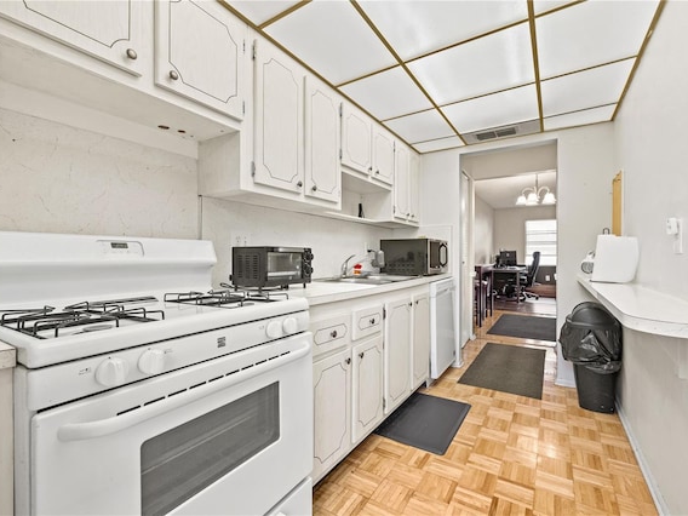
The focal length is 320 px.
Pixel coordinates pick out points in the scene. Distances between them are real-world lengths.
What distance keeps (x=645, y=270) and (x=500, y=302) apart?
585cm

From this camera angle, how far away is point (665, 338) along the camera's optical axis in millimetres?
1250

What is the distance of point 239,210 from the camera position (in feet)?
5.99

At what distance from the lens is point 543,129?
2759mm

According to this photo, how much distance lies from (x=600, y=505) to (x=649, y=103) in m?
1.94

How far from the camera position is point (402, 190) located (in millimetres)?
3005

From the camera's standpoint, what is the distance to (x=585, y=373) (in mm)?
2271

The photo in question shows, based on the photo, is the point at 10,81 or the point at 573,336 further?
the point at 573,336

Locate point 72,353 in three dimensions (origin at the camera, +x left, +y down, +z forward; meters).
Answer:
(0.53, 0.19, 0.64)

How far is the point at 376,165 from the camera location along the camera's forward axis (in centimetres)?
255

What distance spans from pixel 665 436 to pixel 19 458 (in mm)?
2071

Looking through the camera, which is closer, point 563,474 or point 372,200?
point 563,474

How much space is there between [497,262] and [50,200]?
8.08 metres

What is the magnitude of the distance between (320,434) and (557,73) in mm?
2428

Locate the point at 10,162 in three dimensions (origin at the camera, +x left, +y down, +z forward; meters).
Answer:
(1.10, -0.31, 1.09)

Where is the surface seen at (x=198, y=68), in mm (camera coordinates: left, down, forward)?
(574, -749, 1287)

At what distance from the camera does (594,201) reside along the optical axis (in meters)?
2.64

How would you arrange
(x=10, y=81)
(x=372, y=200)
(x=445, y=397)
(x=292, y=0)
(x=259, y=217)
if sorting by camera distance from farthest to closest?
(x=372, y=200), (x=445, y=397), (x=259, y=217), (x=292, y=0), (x=10, y=81)

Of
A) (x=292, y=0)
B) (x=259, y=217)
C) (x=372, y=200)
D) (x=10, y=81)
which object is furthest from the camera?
(x=372, y=200)

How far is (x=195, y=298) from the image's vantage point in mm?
1191

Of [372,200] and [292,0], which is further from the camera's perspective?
[372,200]

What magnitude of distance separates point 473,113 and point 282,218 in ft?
5.49

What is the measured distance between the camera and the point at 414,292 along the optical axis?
7.80ft
